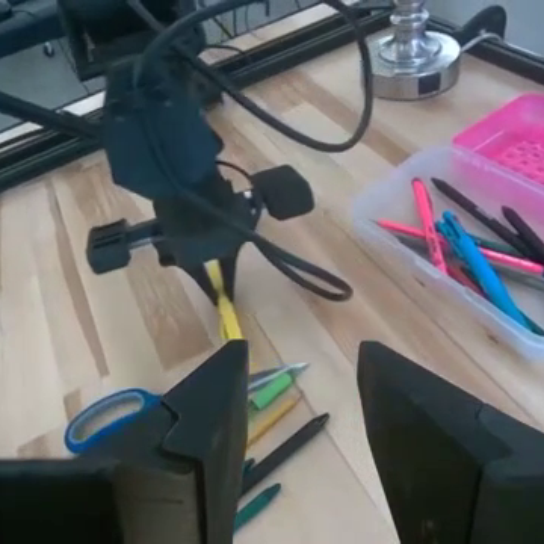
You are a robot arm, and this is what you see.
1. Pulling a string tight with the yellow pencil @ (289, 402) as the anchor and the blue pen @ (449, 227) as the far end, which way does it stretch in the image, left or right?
Right.
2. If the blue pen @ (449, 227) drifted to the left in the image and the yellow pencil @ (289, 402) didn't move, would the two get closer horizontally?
Yes.
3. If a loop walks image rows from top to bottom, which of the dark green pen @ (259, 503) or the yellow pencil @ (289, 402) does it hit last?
The dark green pen.
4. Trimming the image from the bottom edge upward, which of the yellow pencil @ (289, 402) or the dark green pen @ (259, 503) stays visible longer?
The yellow pencil.
